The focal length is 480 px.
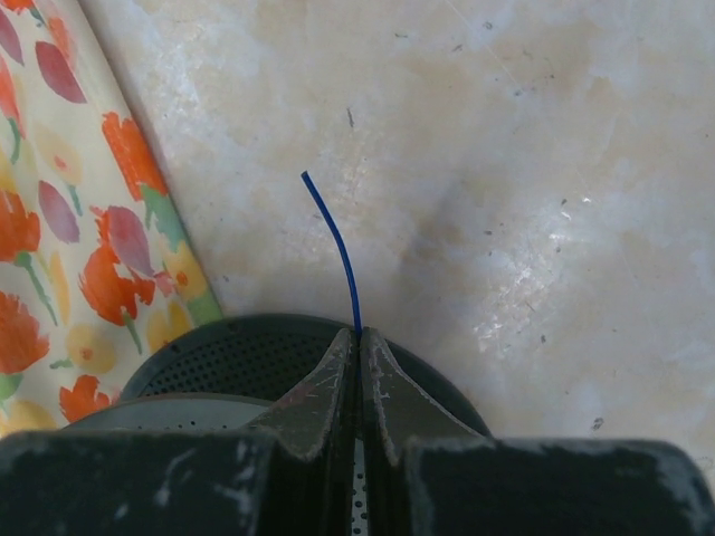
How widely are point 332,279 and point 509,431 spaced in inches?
3.91

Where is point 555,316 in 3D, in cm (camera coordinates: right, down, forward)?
(7.7, 1.9, 18.5)

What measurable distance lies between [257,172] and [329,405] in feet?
0.415

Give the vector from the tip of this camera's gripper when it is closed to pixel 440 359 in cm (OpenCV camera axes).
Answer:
(3.4, 1.6, 5.0)

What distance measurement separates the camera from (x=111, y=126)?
0.188 m

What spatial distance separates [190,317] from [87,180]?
69mm

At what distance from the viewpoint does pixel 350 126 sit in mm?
179

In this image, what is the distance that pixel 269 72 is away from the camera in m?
0.179

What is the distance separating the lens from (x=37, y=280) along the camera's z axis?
0.703ft

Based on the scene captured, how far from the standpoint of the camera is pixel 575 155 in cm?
16.7

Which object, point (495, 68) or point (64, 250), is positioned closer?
point (495, 68)

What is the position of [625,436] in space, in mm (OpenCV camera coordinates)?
(110, 69, 194)

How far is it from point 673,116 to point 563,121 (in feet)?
0.116

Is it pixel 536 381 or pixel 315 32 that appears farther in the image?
pixel 536 381

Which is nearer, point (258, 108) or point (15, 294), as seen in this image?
point (258, 108)

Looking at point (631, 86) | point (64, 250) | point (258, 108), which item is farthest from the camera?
point (64, 250)

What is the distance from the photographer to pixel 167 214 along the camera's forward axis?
0.654 ft

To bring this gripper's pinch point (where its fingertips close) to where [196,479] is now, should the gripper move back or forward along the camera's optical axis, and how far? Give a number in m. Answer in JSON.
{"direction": "back", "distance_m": 0.118}

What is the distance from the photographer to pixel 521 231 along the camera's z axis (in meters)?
0.178

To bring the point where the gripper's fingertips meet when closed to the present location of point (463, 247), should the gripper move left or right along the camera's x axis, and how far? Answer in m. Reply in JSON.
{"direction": "right", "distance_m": 0.039}

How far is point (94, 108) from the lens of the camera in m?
0.186

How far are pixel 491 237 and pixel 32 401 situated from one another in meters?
0.220

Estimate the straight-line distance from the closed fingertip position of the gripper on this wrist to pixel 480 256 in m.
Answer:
0.064

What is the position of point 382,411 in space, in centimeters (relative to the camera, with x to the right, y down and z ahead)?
(0.4, 2.5, 8.4)

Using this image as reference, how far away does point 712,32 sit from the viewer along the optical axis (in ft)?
0.490

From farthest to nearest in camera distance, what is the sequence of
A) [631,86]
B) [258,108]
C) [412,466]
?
[258,108]
[631,86]
[412,466]

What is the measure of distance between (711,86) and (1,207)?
27.4cm
